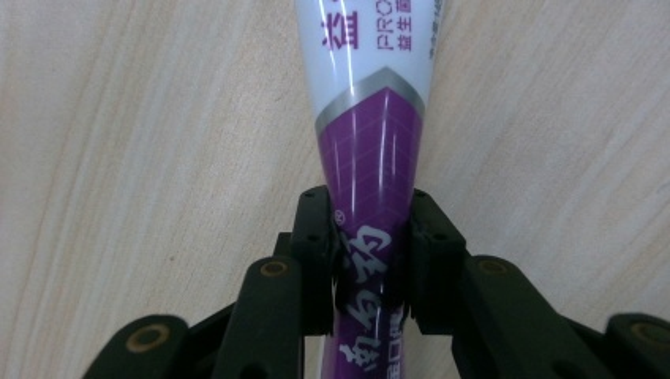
How far apart are the spot at (414, 277) and the toothpaste tube at (372, 158) in real space, point to point? In millimetres, please.
27 mm.
From the camera, how far is the spot at (446, 166)? In millimetres, please.
104 mm.
How much farther off is the spot at (116, 259) than the toothpaste tube at (372, 158)? In millimetres, please.
48 mm.
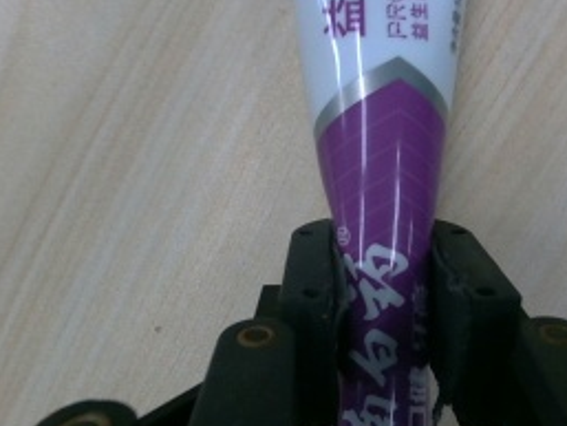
How far apart are the toothpaste tube at (382, 182) and the spot at (424, 391) in real space, point to point? In millimetres, please.
34 mm.
From the camera, how far is the toothpaste tube at (382, 182)? In millimetres, please.
71 mm.
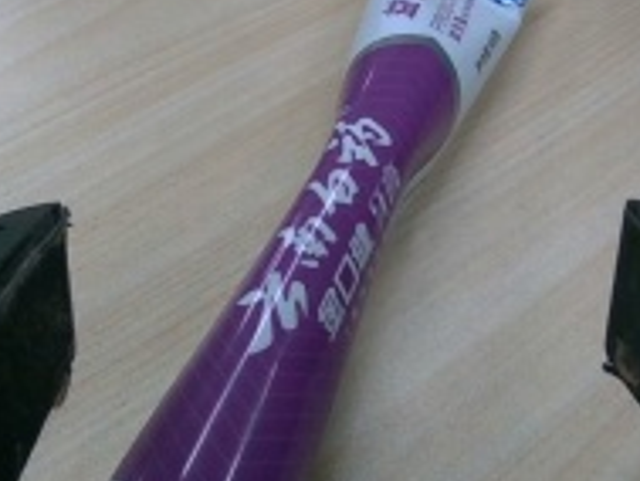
How far apart are the tube at (316, 276) and the spot at (1, 184) in real space, point to point? In millimetres, please.
97 mm.
From the camera, how far is the tube at (316, 276)? In millimetres, please.
126 mm.
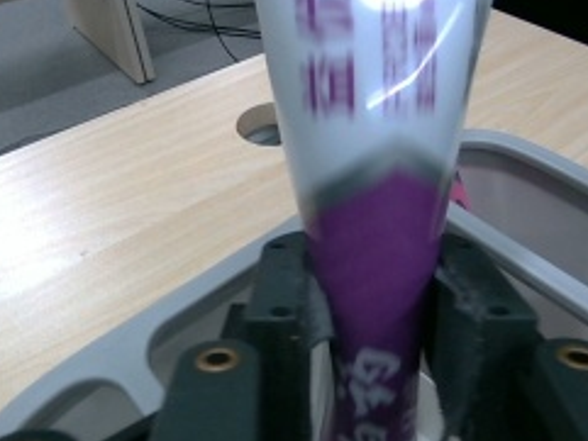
How far apart are the spot at (67, 222) and the spot at (537, 237) in real space, point to point? In millimetres, please.
241 mm.
From the camera, how far is the spot at (516, 84)? In millimetres, please.
364 mm.
